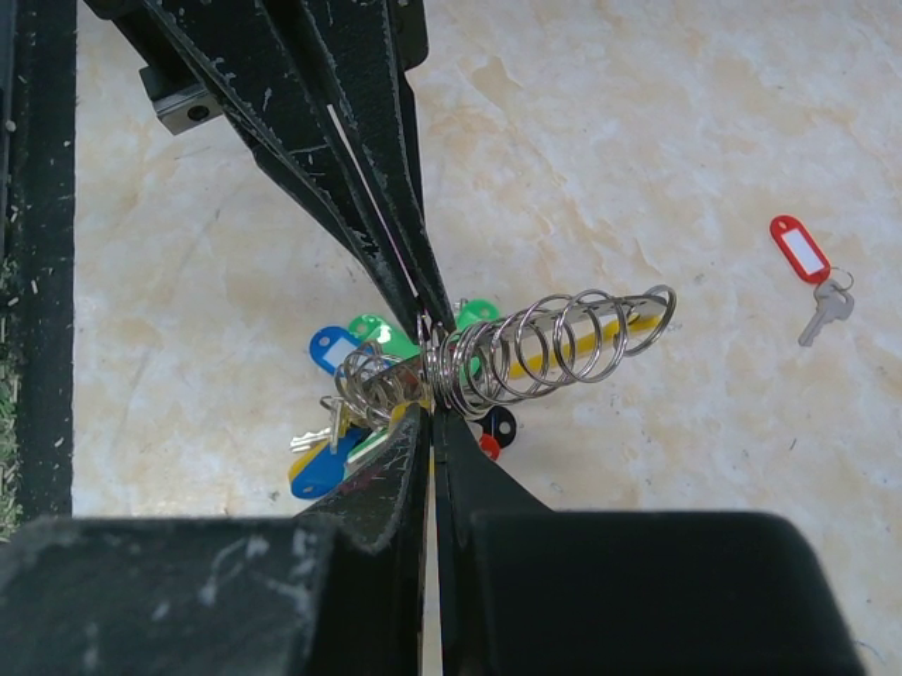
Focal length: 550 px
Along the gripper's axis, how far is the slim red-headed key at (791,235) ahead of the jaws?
approx. 19.1 cm
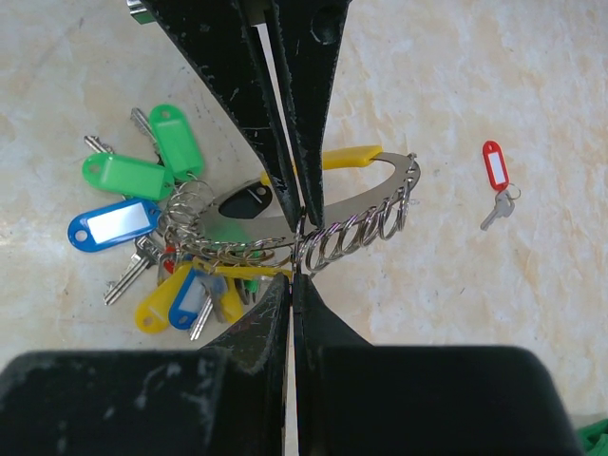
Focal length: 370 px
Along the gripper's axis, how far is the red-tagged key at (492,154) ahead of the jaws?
approx. 20.1 cm
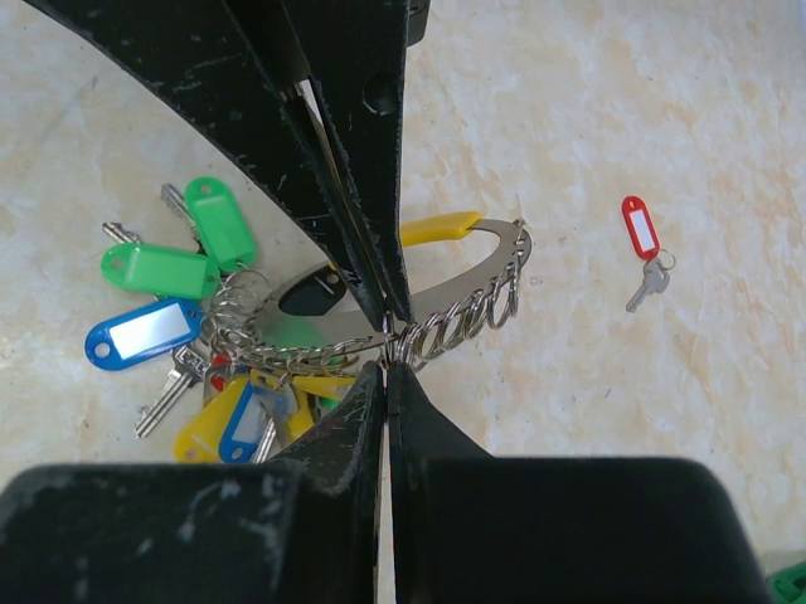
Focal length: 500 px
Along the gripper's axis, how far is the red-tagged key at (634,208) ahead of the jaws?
approx. 20.5 cm
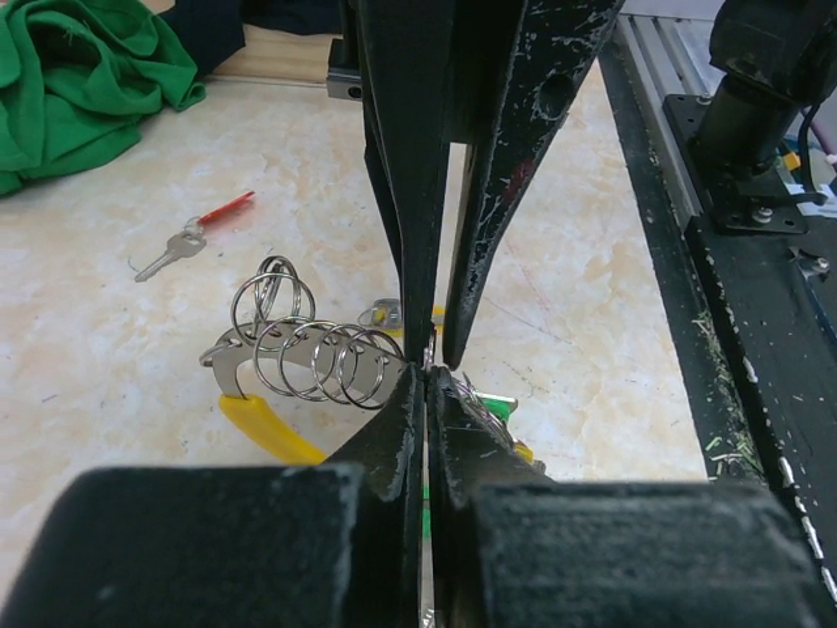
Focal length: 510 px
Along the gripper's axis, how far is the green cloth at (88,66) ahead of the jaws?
approx. 31.7 cm
